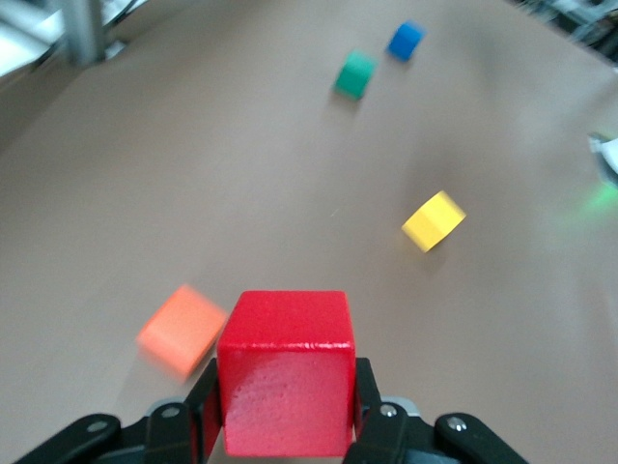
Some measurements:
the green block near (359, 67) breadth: 5 cm
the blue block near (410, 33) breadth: 5 cm
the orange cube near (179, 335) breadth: 5 cm
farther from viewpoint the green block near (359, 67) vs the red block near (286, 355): the green block
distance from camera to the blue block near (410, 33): 72 cm
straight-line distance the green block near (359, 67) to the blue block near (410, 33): 22 cm
